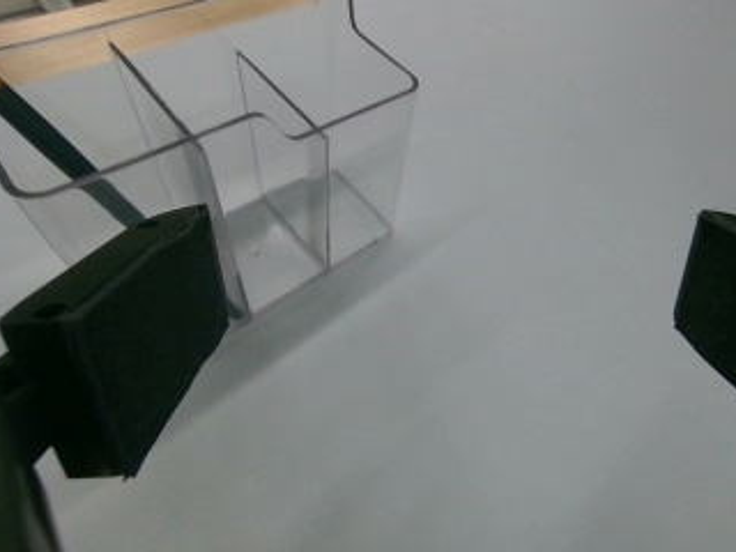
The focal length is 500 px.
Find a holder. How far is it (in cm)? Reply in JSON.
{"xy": [244, 120], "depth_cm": 13.6}
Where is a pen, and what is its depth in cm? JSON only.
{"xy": [42, 127], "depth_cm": 14.3}
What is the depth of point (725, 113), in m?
0.359
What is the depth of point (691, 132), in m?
0.340
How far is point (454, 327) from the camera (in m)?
0.227
